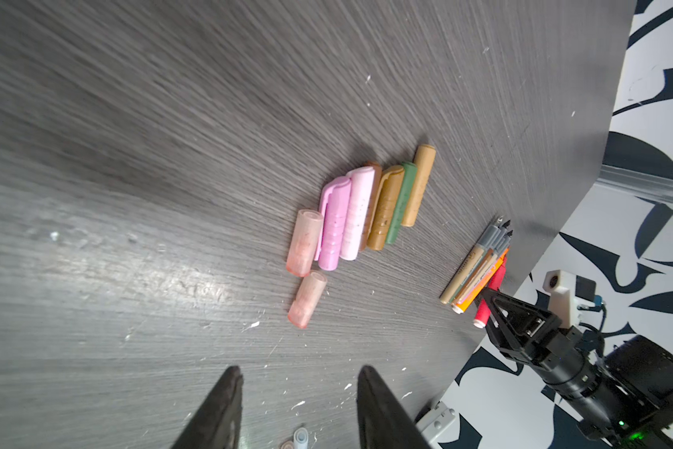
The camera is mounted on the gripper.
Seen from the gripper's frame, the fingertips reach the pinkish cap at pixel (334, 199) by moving 2.4 cm to the right, 3.2 cm up and 8.7 cm forward.
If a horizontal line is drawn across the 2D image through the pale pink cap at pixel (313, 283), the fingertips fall below it.
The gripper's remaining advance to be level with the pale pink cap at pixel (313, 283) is 8.7 cm.
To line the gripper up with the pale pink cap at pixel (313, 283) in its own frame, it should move 1.3 cm to the right and 2.4 cm down.
